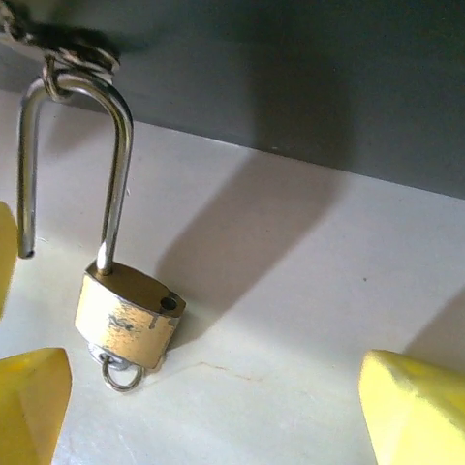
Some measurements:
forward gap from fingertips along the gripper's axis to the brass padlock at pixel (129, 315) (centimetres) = 1.6
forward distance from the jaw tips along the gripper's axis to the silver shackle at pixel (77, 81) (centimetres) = 1.1
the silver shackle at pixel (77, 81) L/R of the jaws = left
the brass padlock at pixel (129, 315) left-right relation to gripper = left
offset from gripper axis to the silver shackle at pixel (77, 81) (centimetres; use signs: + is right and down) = [-2.8, -6.5]
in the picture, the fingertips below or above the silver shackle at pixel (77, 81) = below
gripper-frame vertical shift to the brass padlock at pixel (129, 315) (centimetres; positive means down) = -0.3
